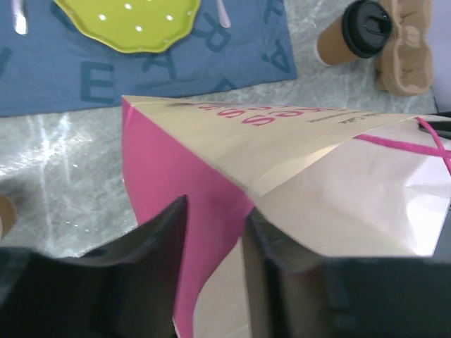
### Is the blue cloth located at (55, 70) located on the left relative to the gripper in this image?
Yes

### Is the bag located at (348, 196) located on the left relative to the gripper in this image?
No

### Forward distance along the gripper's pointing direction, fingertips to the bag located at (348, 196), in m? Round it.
0.08 metres

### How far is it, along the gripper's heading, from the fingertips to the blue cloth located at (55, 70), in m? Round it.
0.24 metres

